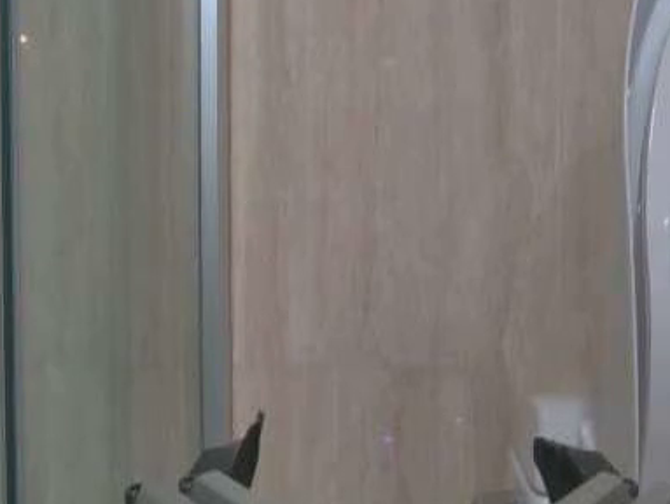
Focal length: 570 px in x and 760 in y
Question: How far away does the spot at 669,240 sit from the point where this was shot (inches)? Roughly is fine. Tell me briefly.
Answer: Somewhere near 15 in.

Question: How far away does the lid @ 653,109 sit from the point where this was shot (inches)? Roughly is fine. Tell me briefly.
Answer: Somewhere near 16 in.

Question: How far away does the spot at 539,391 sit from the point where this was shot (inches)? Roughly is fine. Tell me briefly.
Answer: Somewhere near 27 in.

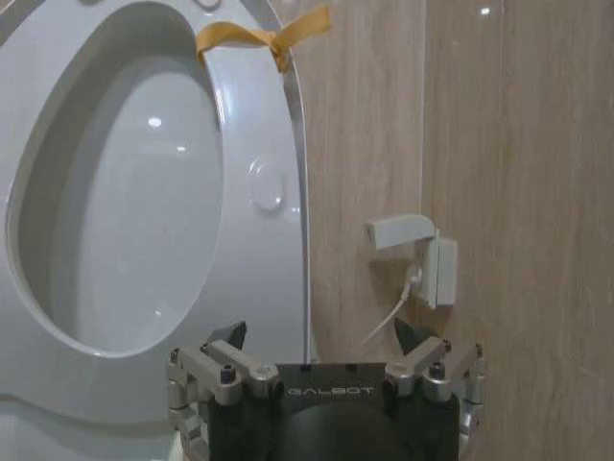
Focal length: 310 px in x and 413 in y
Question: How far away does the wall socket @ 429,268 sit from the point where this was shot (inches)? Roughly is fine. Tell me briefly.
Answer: Somewhere near 22 in.

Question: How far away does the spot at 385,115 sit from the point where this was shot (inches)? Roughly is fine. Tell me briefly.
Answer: Somewhere near 25 in.

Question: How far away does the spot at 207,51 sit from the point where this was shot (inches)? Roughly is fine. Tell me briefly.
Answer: Somewhere near 14 in.

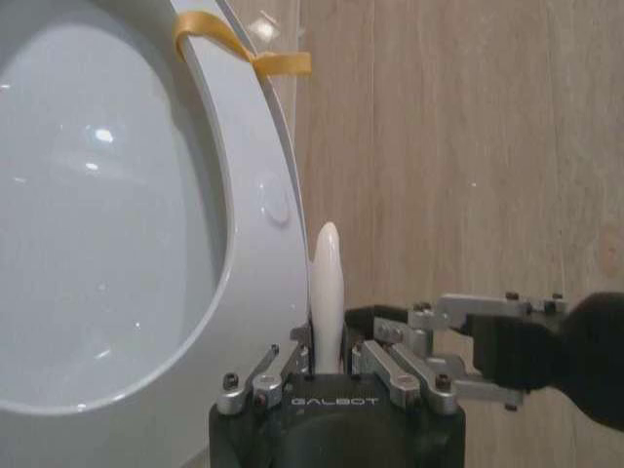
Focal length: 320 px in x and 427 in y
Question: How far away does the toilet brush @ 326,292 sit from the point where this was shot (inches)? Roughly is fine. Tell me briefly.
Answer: Somewhere near 8 in.

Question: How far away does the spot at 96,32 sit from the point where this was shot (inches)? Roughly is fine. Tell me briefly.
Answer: Somewhere near 11 in.

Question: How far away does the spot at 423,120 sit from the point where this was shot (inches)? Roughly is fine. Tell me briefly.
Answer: Somewhere near 23 in.

